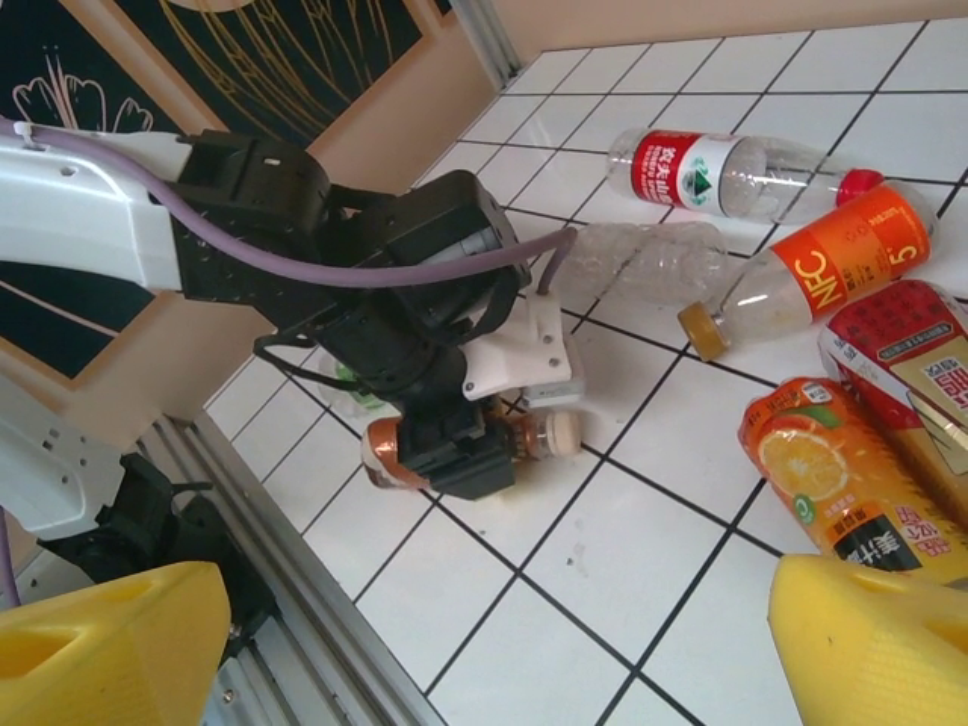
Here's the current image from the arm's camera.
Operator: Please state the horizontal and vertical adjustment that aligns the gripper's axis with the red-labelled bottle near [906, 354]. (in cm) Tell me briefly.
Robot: Move 21.1 cm to the right and 5.4 cm down.
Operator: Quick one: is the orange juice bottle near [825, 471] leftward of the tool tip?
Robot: no
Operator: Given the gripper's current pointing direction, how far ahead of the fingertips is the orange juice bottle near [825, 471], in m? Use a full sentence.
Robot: Projected onto the approach axis, the distance from the fingertips to the orange juice bottle near [825, 471] comes to 0.172 m.
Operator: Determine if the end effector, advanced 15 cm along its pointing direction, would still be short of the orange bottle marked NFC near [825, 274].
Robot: yes
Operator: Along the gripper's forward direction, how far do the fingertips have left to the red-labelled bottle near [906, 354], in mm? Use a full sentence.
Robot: In the gripper's forward direction, the gap from the tips to the red-labelled bottle near [906, 354] measures 204 mm.
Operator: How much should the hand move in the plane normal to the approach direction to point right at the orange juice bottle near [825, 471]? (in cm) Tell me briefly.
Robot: It's 16.5 cm to the right and 10.3 cm down.
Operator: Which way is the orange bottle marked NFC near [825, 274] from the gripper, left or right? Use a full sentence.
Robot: The orange bottle marked NFC near [825, 274] is positioned to the gripper's right.
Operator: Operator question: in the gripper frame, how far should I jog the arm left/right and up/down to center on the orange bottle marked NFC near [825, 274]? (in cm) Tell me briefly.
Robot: Go 20.9 cm to the right and 3.9 cm down.
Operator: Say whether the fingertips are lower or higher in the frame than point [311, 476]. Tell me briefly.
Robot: The fingertips are lower in the frame.
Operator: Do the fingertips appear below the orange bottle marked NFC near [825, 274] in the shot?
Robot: Yes.
